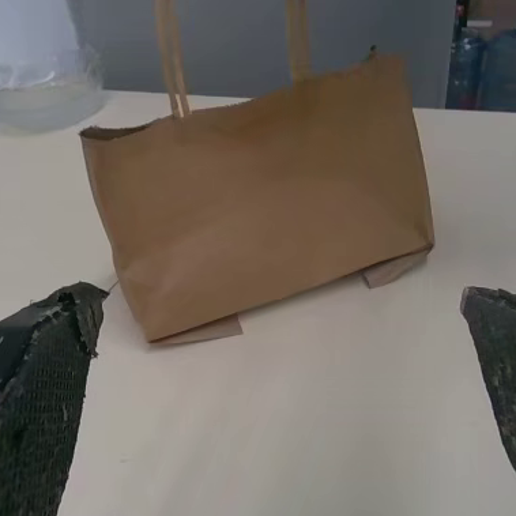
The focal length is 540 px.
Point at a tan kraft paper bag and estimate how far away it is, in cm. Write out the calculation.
Location: (240, 207)
Edge pixels: (88, 167), (404, 73)
Apparent size = √((404 − 88)² + (167 − 73)²) = 330 px
True size ≈ 19.2 cm
Depth = focal length × true size / apparent size = 540 × 19.2 / 330 = 31.4 cm
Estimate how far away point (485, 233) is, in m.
0.377
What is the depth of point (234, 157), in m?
0.313
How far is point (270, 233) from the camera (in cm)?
32.7
